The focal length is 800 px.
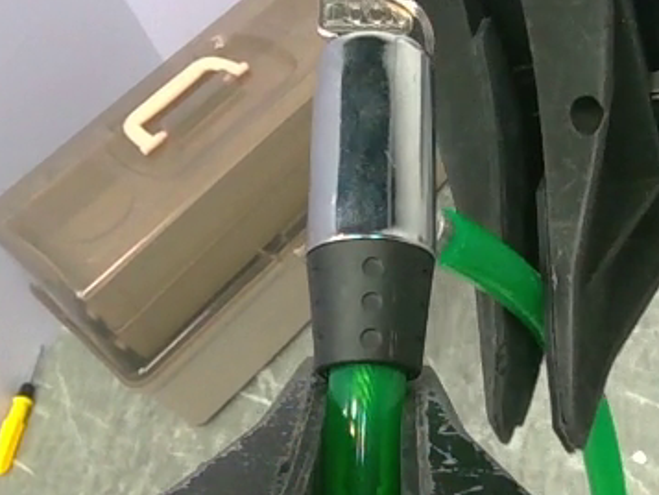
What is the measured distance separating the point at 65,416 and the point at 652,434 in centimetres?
57.5

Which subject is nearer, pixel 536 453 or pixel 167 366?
pixel 536 453

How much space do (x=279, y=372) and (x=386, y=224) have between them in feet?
2.17

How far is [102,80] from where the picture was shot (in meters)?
1.00

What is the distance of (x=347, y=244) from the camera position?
12.5 cm

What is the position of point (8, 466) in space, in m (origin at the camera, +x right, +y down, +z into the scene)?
(-0.319, 0.220, 0.819)

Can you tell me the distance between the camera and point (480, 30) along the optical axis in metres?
0.20

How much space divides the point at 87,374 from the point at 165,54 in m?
0.45

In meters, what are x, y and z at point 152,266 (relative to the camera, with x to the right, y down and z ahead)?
(-0.141, 0.017, 0.662)

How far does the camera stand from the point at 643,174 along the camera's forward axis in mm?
208

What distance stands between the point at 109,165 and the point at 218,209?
11.6 cm

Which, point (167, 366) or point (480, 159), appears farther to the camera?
point (167, 366)

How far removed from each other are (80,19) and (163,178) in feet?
1.24

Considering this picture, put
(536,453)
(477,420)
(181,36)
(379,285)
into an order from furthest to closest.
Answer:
(181,36)
(477,420)
(536,453)
(379,285)

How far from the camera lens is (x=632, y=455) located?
596mm

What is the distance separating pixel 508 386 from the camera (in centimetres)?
20.0

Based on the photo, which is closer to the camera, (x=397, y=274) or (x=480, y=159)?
(x=397, y=274)

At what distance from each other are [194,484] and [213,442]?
68.5 centimetres

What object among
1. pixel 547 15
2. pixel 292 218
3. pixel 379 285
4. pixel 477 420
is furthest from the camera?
pixel 292 218

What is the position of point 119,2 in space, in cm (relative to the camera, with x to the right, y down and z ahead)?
(-25.5, -29.9, 102.3)

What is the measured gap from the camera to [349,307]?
123mm

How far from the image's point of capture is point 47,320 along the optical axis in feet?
3.00

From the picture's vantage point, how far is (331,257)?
0.13 metres
